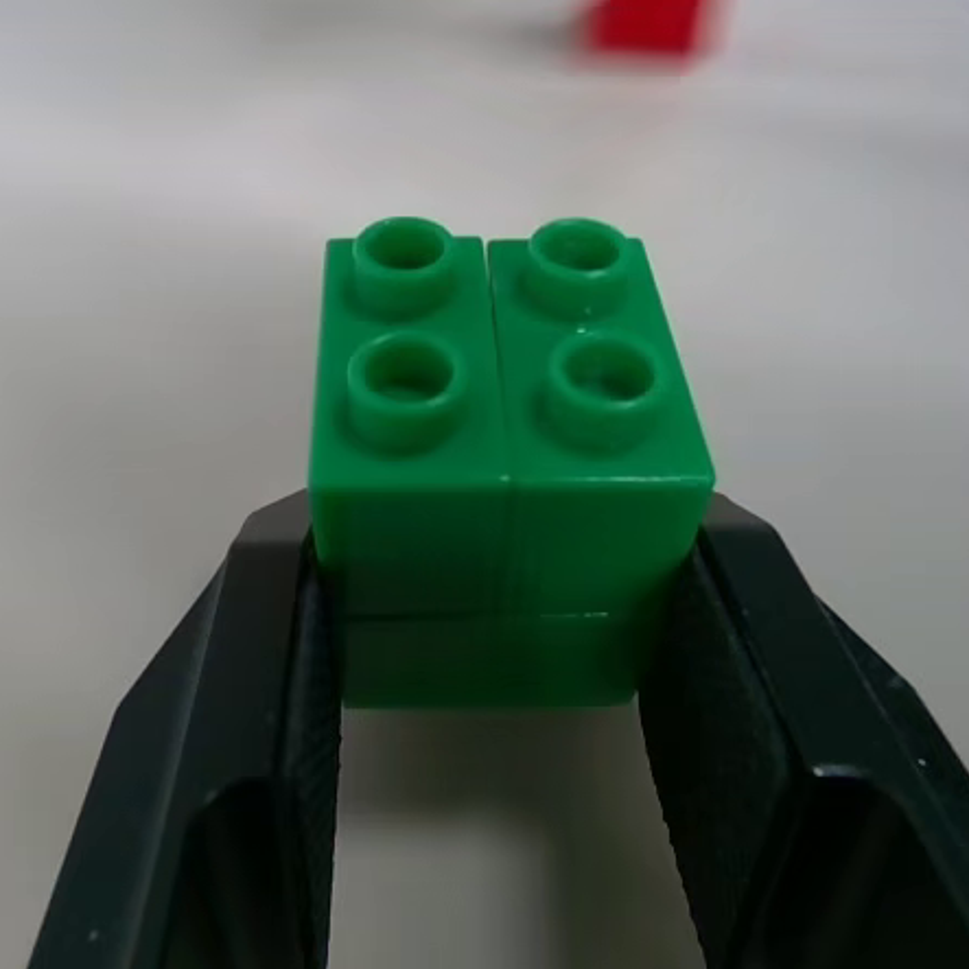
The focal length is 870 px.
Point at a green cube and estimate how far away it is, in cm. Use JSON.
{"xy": [407, 471], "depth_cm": 7.1}
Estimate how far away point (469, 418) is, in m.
0.07
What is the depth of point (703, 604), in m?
0.07
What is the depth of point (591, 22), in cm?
21.3
